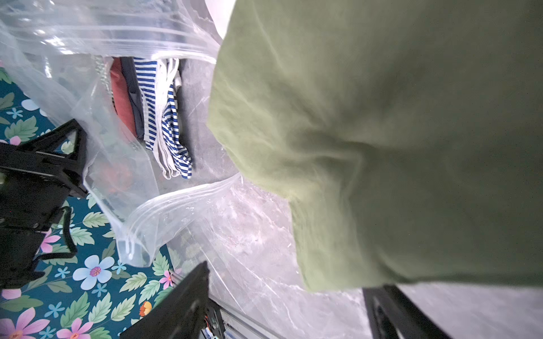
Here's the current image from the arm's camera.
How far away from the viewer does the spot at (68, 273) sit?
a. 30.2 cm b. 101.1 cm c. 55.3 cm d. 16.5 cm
c
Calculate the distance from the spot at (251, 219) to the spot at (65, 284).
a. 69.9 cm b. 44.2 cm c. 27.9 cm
a
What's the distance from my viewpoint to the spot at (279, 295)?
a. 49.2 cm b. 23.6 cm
b
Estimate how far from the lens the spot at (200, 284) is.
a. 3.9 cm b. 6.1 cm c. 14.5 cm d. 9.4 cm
d
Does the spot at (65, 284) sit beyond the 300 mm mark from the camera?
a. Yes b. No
a
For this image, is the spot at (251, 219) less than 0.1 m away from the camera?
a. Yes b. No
b
